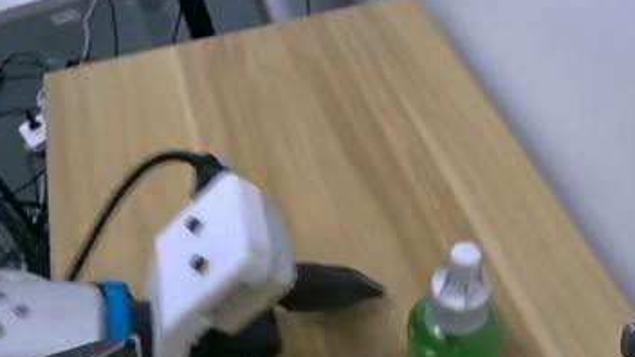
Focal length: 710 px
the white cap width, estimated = 2.6 centimetres
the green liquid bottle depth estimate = 32.6 centimetres
